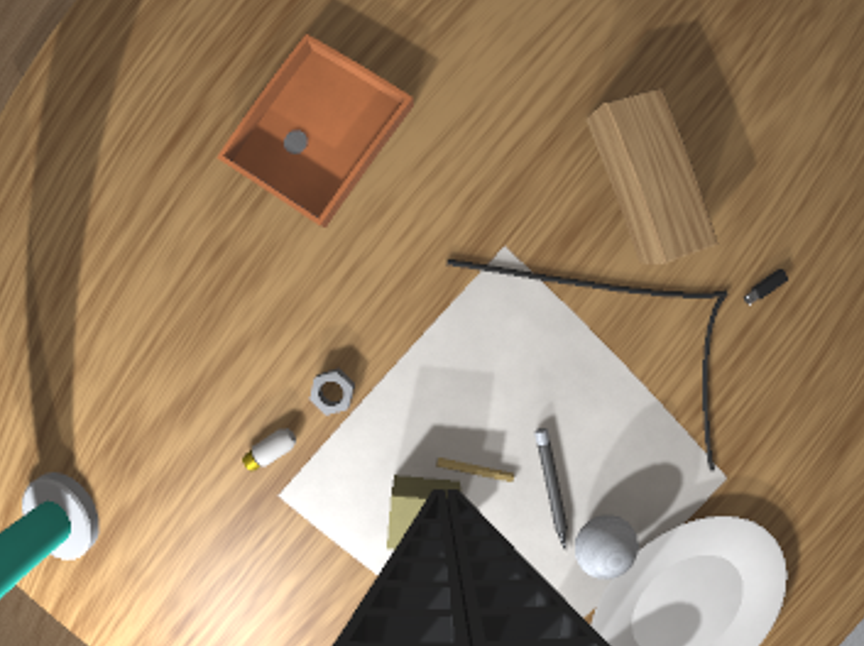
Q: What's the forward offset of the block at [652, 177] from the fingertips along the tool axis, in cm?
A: 24.2 cm.
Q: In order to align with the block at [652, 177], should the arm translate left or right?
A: Right.
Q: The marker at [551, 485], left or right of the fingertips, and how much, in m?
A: Right by 0.107 m.
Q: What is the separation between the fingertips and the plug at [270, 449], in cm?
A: 31.5 cm.
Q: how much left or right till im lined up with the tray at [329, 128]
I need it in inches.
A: Left by 3.1 in.
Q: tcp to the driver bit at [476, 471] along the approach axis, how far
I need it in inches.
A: 11.1 in.
